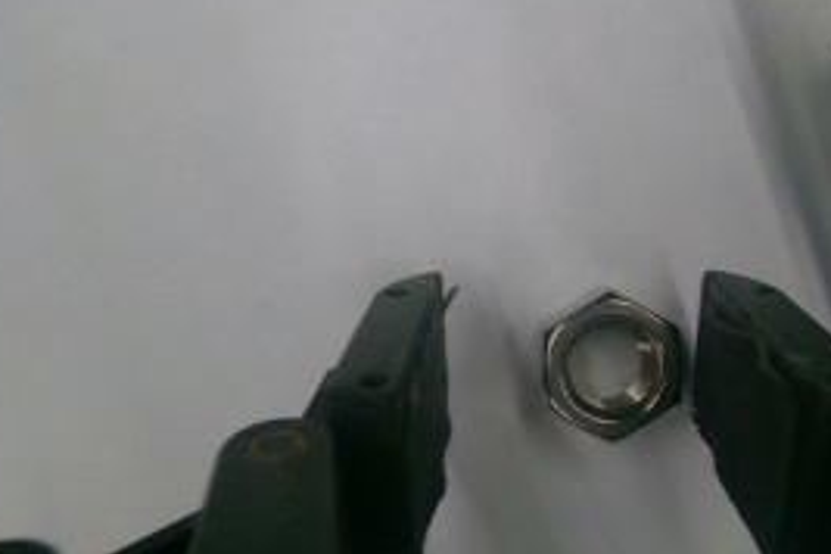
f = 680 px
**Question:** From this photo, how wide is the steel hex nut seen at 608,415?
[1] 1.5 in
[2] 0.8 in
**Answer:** 2

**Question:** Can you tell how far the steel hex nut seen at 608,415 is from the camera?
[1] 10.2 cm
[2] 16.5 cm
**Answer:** 1

